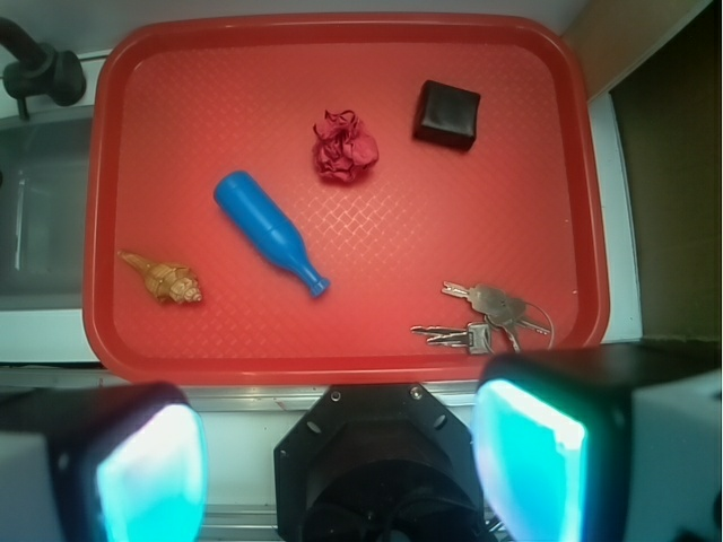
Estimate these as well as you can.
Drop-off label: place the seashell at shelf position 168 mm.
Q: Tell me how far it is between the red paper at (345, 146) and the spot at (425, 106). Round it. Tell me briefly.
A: Somewhere around 7 centimetres.
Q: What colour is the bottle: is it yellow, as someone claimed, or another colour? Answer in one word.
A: Blue
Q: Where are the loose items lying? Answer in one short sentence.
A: They are lying on a red tray with a textured surface, beside a sink.
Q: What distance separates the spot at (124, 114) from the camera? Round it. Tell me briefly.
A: Looks like 30 centimetres.
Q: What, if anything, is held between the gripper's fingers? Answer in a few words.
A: Nothing at all.
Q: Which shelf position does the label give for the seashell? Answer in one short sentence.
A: The label gives shelf position 168 mm.
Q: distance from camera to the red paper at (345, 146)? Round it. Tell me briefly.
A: Looks like 27 centimetres.
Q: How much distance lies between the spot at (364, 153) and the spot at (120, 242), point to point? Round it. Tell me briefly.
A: Close to 20 centimetres.
